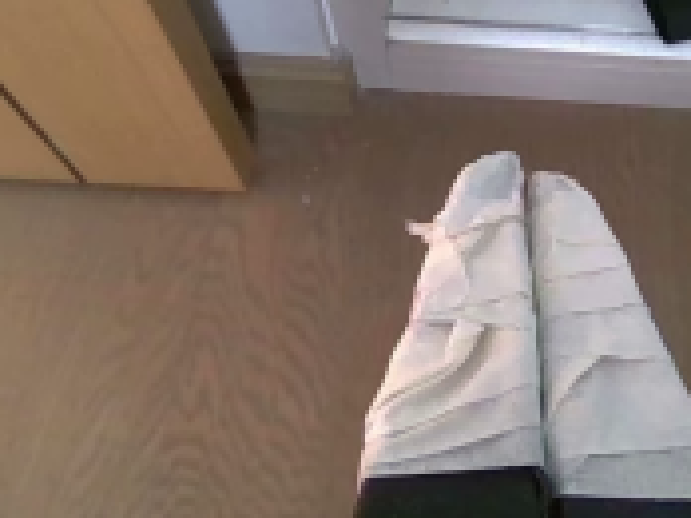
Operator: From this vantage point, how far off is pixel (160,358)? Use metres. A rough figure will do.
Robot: 0.78 metres
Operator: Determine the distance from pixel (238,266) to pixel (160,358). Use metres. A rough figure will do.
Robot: 0.11 metres
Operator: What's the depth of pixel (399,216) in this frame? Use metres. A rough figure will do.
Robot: 0.80 metres
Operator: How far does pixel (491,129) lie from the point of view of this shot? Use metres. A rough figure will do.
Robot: 0.83 metres
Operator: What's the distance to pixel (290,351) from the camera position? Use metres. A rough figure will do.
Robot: 0.76 metres
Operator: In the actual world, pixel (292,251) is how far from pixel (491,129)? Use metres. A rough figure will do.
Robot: 0.23 metres
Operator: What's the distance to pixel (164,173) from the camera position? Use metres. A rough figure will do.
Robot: 0.79 metres
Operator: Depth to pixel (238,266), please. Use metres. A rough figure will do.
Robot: 0.80 metres
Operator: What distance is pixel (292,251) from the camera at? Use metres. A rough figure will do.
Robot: 0.80 metres
